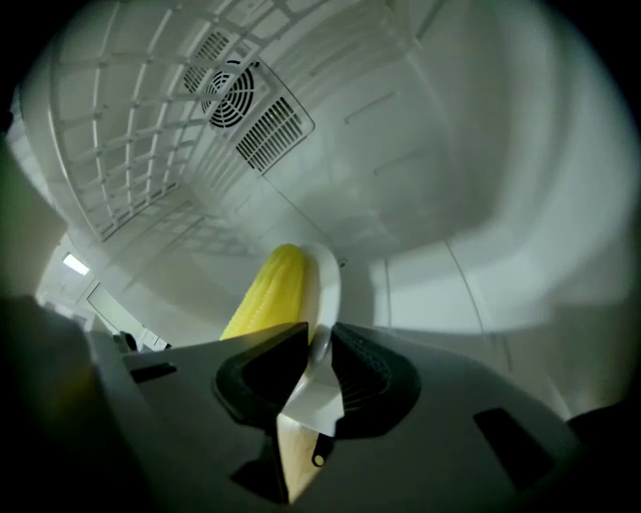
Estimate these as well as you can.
How far is pixel (335, 159) from where the picture was taken? 5.6 inches
Find the distance between pixel (246, 205) and pixel (214, 148). 3.8 inches
How far apart, point to point, are pixel (258, 248) and pixel (418, 316)? 10.4 inches
